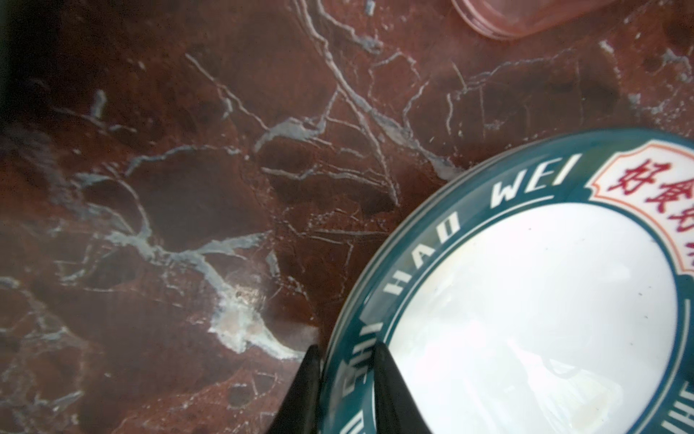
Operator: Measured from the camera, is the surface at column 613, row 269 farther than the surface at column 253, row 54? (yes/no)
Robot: Yes
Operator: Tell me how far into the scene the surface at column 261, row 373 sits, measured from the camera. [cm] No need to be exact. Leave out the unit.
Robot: 11
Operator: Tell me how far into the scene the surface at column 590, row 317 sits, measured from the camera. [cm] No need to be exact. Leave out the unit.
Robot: 11
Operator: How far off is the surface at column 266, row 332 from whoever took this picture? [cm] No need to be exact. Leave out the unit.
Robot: 11
